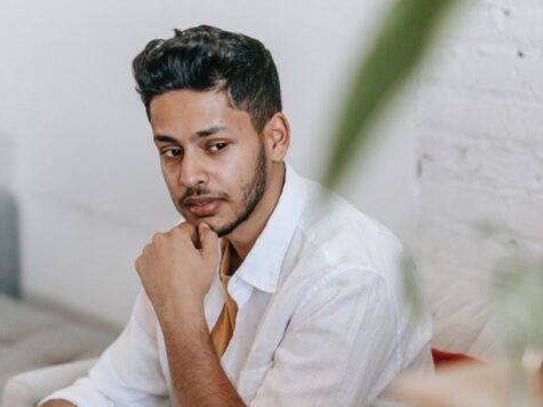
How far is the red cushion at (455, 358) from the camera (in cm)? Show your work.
Edges: (431, 353), (479, 361)
Physical size ≈ 6.1 cm
Size in pixels = √((479 - 431)² + (361 - 353)²) = 49 px
Focal length ≈ 1760 px
Distance = focal length · physical size / size in pixels = 1760 · 6.1 / 49 = 219.1 cm
